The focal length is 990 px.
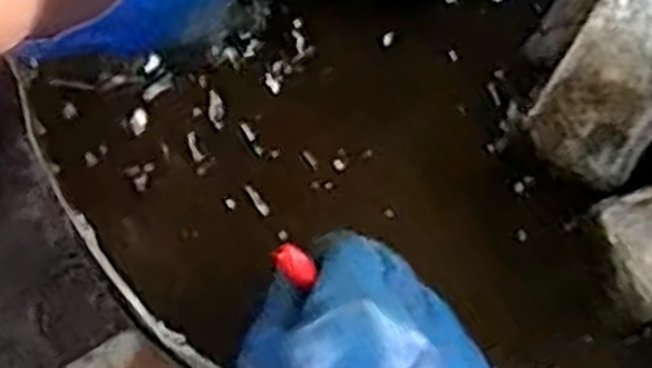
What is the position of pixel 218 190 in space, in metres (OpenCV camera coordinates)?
(-0.061, 0.004, 0.568)

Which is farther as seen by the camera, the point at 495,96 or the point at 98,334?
the point at 98,334

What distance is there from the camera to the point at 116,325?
0.850m

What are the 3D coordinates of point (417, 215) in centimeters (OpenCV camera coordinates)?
(5.0, 1.7, 58.2)

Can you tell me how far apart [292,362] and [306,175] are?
6.33 inches

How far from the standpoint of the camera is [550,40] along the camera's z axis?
580 mm

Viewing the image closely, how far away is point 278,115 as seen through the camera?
0.581m

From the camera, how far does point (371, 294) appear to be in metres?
0.447

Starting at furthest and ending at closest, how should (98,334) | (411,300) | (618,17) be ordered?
(98,334) > (618,17) > (411,300)

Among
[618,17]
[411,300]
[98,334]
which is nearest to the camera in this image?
[411,300]

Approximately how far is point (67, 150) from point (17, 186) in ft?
1.074

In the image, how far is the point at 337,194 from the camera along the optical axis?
57.6 cm

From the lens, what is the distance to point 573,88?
55.1 centimetres

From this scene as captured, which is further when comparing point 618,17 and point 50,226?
point 50,226

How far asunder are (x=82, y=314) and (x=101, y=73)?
1.122 ft

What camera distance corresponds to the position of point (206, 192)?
0.567m

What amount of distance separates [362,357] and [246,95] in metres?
0.200

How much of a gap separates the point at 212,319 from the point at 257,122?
11.4 centimetres

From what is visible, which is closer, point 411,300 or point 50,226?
point 411,300

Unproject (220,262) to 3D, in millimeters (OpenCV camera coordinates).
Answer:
(-60, 44, 560)

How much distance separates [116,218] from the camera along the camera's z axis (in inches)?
22.04

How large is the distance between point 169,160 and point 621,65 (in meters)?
0.247

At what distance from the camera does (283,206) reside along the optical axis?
0.570 m
